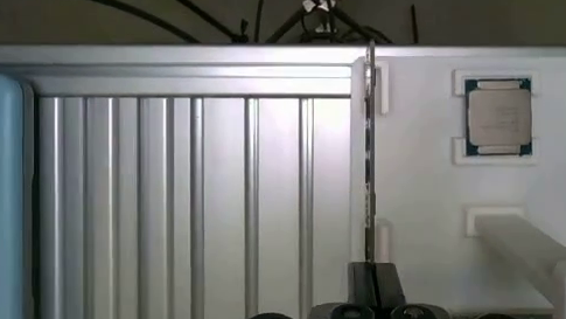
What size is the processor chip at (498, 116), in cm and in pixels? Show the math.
Physical size ≈ 5.1 cm
Endpoints: (498, 80), (498, 154)
Apparent size = 154 - 80 = 74 px
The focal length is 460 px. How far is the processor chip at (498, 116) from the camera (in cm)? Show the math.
Depth = focal length × physical size / apparent size = 460 × 5.1 / 74 = 31.7 cm
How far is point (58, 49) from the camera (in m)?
0.330
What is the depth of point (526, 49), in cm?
32.8
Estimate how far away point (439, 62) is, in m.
0.323
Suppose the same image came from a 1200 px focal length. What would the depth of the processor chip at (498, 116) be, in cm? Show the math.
Depth = focal length × physical size / apparent size = 1200 × 5.1 / 74 = 82.7 cm
